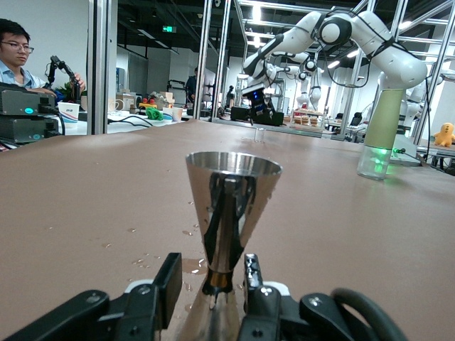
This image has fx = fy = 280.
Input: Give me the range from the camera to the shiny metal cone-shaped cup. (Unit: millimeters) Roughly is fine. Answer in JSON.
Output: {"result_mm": 110}
